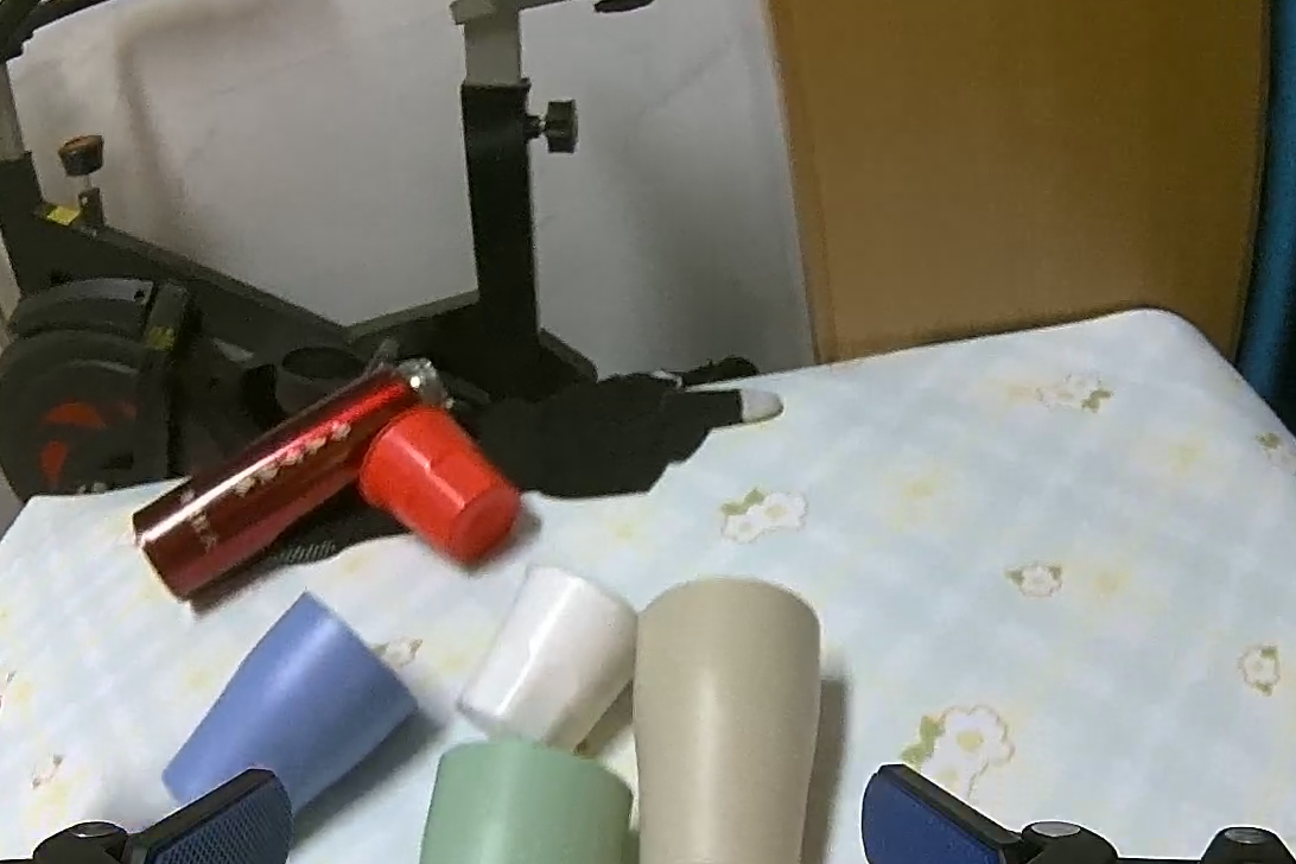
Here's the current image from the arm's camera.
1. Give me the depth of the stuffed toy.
Not in view
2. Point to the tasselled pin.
Can't see any tasselled pin
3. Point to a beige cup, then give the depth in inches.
(725, 735), 11.8 inches
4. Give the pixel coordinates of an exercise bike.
(239, 307)
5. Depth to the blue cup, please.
13.8 inches
